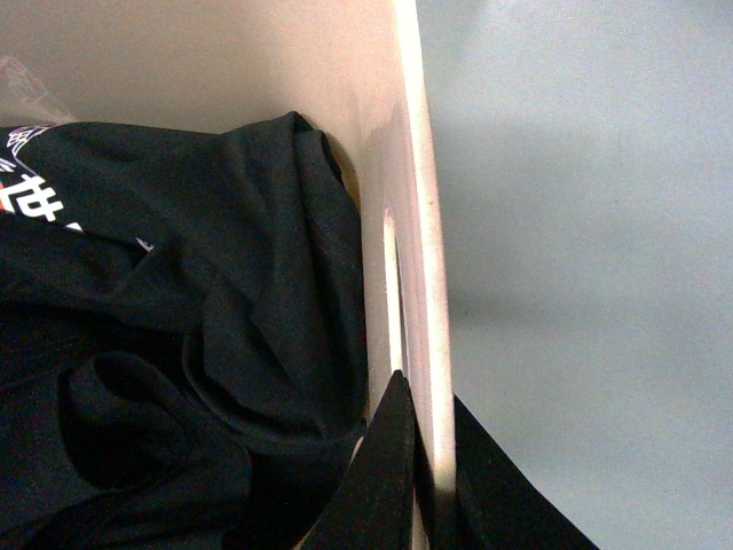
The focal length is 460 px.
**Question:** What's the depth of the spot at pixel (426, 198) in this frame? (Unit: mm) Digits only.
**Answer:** 68

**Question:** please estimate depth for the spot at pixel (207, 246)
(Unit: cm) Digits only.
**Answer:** 19.7

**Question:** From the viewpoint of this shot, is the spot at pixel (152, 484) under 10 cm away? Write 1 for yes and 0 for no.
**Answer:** 0

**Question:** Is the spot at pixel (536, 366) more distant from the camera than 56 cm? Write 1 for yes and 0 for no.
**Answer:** 0

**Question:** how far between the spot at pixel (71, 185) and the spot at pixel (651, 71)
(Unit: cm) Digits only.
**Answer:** 42.4

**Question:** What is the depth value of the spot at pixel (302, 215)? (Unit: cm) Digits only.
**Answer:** 18.9

